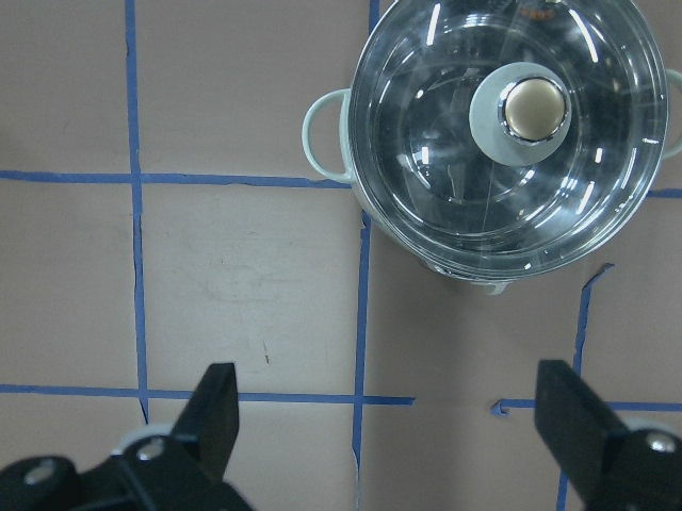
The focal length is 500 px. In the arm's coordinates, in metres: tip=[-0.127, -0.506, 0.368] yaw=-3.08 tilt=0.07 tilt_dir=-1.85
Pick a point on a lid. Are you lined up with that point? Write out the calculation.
Lid: pixel (449, 160)
Spot straight below the gripper: (360, 243)
Gap right in the image ≈ 0.080 m
Gap up in the image ≈ 0.081 m
Image right, in the arm's axes = (cos(yaw), sin(yaw)) = (cos(-3.08), sin(-3.08)) = (-0.998, -0.062)
Image up, in the arm's axes = (-sin(yaw), cos(yaw)) = (0.062, -0.998)
Move = gap right × image right + gap up × image up = 0.080 × (-0.998, -0.062) + 0.081 × (0.062, -0.998) = (-0.075, -0.086) m
New position = tip + move = (-0.127, -0.506) + (-0.075, -0.086) = (-0.202, -0.592) m
Distance to move = √((-0.075)² + (-0.086)²) = 0.114 m
Lined up (within 0.02 m)? 0.114 ≥ 0.02, so no
